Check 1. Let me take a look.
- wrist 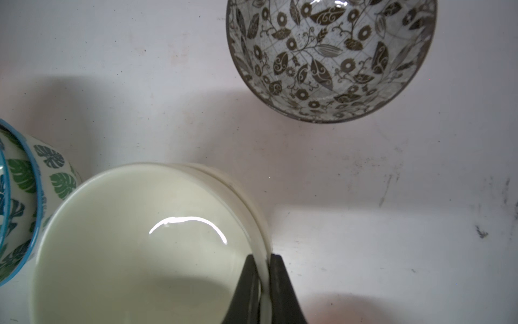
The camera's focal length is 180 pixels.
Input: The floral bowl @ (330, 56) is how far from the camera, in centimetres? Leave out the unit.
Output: 14.9
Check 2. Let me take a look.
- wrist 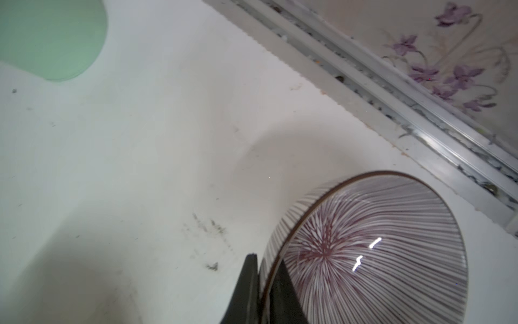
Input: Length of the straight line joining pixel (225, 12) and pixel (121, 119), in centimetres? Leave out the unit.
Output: 14.7
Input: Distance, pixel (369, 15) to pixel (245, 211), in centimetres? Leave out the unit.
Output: 21.2
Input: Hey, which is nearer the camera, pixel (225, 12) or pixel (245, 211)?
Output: pixel (245, 211)
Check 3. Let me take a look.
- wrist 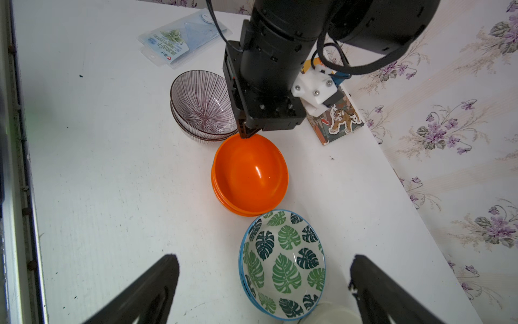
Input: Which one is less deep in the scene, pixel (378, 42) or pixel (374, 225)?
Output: pixel (378, 42)
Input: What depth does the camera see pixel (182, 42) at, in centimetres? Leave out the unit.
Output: 38.4
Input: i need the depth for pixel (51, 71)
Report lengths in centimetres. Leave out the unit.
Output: 27.4
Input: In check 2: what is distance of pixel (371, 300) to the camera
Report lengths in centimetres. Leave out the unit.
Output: 12.3
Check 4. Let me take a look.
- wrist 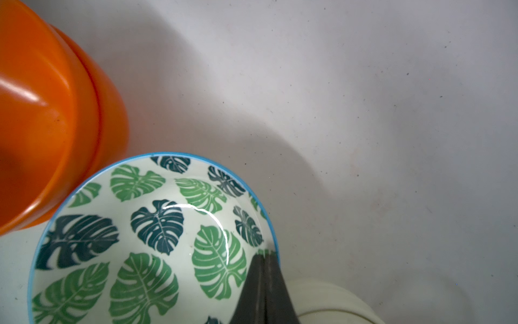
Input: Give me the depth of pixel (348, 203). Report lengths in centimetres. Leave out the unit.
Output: 16.8
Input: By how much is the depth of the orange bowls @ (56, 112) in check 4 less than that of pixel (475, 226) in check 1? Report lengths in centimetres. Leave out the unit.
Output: 2.6
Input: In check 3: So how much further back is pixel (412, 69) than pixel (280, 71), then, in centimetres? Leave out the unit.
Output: 31.4
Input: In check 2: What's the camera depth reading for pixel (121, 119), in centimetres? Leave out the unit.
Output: 18.3
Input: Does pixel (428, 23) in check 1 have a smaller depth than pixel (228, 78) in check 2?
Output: Yes
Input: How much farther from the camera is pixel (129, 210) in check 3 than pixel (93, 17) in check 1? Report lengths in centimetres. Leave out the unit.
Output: 7.0
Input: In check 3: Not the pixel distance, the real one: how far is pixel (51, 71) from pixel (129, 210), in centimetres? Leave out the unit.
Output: 23.5
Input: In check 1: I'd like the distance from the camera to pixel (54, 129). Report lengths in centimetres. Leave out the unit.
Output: 18.2
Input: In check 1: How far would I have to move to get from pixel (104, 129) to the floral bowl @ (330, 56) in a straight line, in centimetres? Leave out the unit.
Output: 21.8
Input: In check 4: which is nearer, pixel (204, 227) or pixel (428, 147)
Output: pixel (204, 227)
